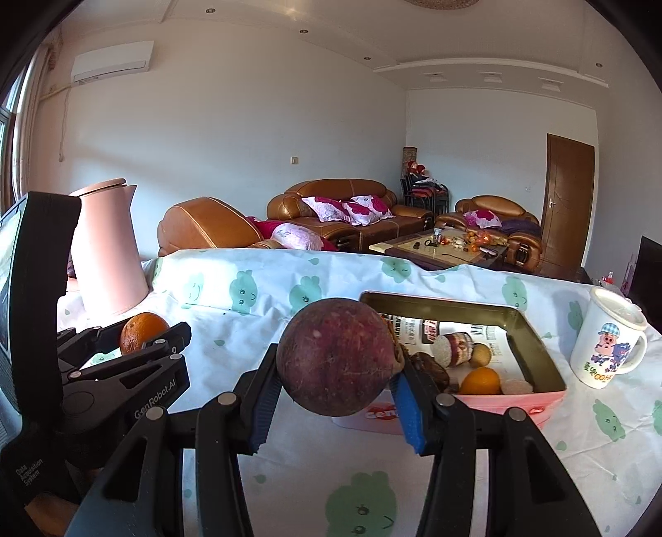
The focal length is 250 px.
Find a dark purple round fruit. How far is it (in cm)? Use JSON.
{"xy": [336, 357], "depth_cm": 8.9}
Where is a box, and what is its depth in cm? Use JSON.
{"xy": [377, 416], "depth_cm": 16.3}
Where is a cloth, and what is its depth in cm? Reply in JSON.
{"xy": [306, 481], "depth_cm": 13.0}
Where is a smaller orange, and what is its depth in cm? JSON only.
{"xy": [483, 381], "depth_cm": 16.9}
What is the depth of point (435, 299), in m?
0.275
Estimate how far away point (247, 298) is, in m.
0.335
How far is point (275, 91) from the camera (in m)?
2.167
